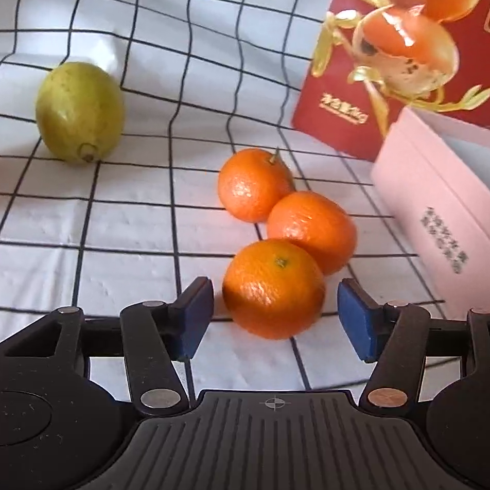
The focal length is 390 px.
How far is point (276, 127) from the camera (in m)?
0.332
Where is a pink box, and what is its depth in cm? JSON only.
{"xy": [439, 171], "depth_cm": 22.3}
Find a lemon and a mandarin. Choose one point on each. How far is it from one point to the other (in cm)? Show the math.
Lemon: at (79, 108), depth ≈ 19.3 cm
Mandarin: at (308, 219), depth ≈ 17.8 cm
Offset in the image plane ≈ 13.8 cm
Depth offset = 19.3 − 17.8 = 1.5 cm
Total distance = √(offset in the image plane² + depth offset²) = √(13.8² + 1.5²) = 13.9 cm
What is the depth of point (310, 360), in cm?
15.5
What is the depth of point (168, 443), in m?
0.049
